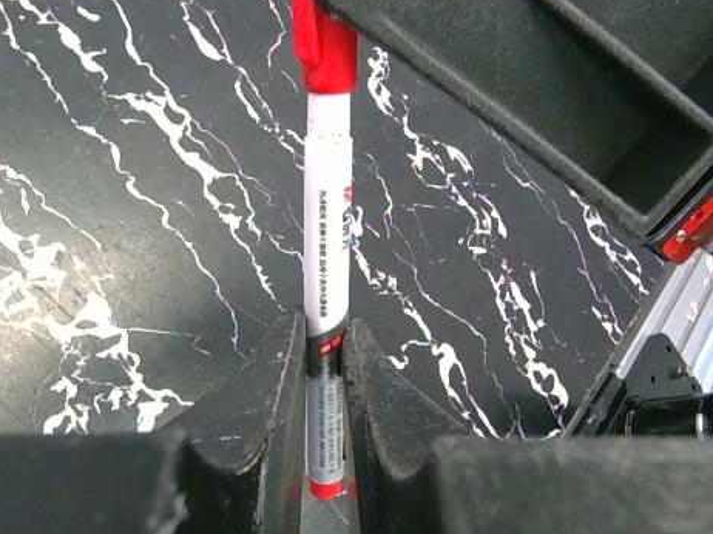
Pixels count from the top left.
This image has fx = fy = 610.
Prompt: How far into the scene is the spot at pixel (x=30, y=332), counting from the camera? (in meters) A rough figure will do. Just the number.
Response: 0.25

Prompt: How far into the scene is the spot at pixel (x=310, y=102), counting from the camera? (in meters) A rough figure will do. Just the number.
Response: 0.12

Prompt: How far into the scene is the spot at pixel (x=193, y=292), counting from the camera? (in meters) A rough figure will do. Just the number.
Response: 0.30

Prompt: How far into the scene is the spot at pixel (x=185, y=317), counting from the camera? (in meters) A rough figure will do. Just the number.
Response: 0.29

Prompt: How far into the scene is the spot at pixel (x=246, y=446), counting from the camera? (in meters) A rough figure will do. Just the number.
Response: 0.07

Prompt: How far into the scene is the spot at pixel (x=298, y=338), counting from the camera? (in meters) A rough figure will do. Just the number.
Response: 0.13

Prompt: What's the spatial distance between the spot at pixel (x=298, y=338) and the spot at pixel (x=246, y=446)? (in meters) A rough figure will do. Just the number.
Response: 0.06

